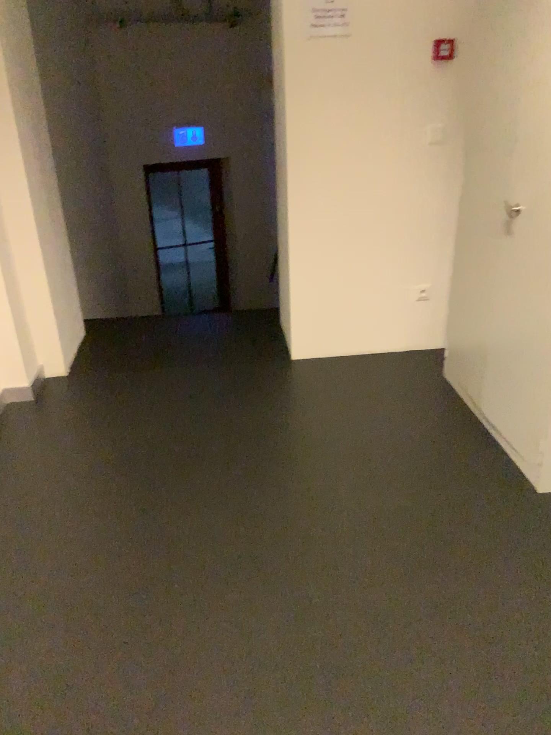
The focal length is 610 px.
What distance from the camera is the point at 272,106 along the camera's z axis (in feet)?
9.42

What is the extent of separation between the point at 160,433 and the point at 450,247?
1.71 metres

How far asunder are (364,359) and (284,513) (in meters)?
1.37

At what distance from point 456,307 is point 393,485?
3.49 ft

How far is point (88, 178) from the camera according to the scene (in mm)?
4625

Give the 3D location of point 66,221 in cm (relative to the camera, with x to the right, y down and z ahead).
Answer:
(-143, -95, 419)

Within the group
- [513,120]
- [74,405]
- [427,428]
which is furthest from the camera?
[74,405]

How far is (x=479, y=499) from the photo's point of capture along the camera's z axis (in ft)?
7.27

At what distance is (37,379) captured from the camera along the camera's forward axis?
3.10 meters

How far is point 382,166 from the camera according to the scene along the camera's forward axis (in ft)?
9.82

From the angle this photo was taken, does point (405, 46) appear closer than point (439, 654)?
No

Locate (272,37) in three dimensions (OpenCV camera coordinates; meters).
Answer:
(-0.01, -1.45, 2.75)

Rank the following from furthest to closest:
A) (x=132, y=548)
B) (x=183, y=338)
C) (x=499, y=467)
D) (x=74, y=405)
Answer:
(x=183, y=338) > (x=74, y=405) > (x=499, y=467) > (x=132, y=548)

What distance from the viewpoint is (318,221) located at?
3.09 m

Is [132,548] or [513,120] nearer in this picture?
[132,548]

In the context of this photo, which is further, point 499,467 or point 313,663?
point 499,467

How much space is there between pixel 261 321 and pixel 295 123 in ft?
4.70

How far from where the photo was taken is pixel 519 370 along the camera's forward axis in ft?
7.60

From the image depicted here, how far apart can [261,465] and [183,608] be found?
2.50 ft

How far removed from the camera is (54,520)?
2201 mm

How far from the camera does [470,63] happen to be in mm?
2639

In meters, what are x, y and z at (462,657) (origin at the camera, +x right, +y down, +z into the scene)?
(0.50, 0.80, 1.63)

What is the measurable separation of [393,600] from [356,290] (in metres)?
1.81
